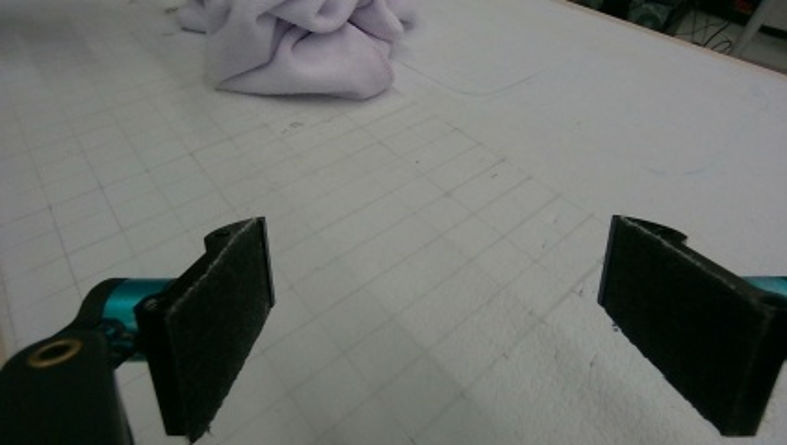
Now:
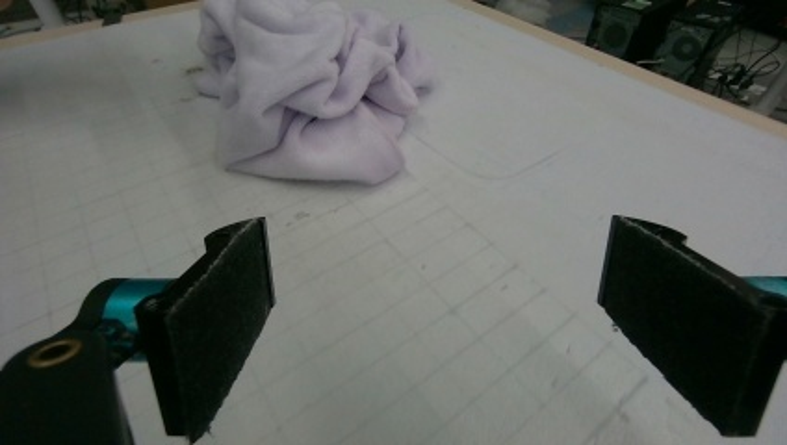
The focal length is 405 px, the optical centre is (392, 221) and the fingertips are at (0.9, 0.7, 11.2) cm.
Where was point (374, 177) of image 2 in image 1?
[365, 89]
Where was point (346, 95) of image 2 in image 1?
[335, 11]
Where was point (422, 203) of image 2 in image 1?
[411, 112]
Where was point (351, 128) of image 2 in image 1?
[341, 44]
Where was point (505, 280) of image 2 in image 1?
[494, 170]
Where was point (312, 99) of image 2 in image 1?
[303, 9]
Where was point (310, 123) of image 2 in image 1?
[301, 40]
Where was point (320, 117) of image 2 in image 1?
[310, 31]
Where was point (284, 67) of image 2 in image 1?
out of view
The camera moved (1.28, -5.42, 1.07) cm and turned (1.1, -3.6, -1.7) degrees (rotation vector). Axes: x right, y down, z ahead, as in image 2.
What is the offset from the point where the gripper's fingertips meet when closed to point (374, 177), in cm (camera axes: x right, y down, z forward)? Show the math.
Match in image 1: (365, 89)
Lens distortion: small
Corrected for the turn = (365, 89) rotated by (-1.1, 3.6, 1.7) degrees = (394, 97)
Disparity in y = 97 - 177 = -80 px
Pixels from centre = 97 - 221 = -124 px
Depth = (focal length · move down - pixels from centre · move ahead) / disparity = (405 · (-5.42) - (-124) · 1.07) / (-80) = (-2195.1 - (-132.68)) / (-80) = -2062.42 / (-80) = 25.8 cm
Right of the camera = (x - centre x) · depth / focal length = (374 - 392) · 25.8 / 405 = -1.1 cm
Down from the camera = (y - centre y) · depth / focal length = (177 - 221) · 25.8 / 405 = -2.8 cm
Offset = (right, down, depth) - fingertips = (-1.1, -2.8, 25.8) - (0.9, 0.7, 11.2) = (-2.0, -3.5, 14.6) cm
Between the fingers? no
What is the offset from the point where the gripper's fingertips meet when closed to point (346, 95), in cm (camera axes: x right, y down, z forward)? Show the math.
Match in image 1: (335, 11)
Lens distortion: small
Corrected for the turn = (335, 11) rotated by (-1.1, 3.6, 1.7) degrees = (367, 21)
Disparity in y = 21 - 95 = -74 px
Pixels from centre = 21 - 221 = -200 px
Depth = (focal length · move down - pixels from centre · move ahead) / disparity = (405 · (-5.42) - (-200) · 1.07) / (-74) = (-2195.1 - (-214)) / (-74) = -1981.1 / (-74) = 26.8 cm
Right of the camera = (x - centre x) · depth / focal length = (346 - 392) · 26.8 / 405 = -3.0 cm
Down from the camera = (y - centre y) · depth / focal length = (95 - 221) · 26.8 / 405 = -8.3 cm
Offset = (right, down, depth) - fingertips = (-3.0, -8.3, 26.8) - (0.9, 0.7, 11.2) = (-3.9, -9.0, 15.6) cm
Between the fingers? no
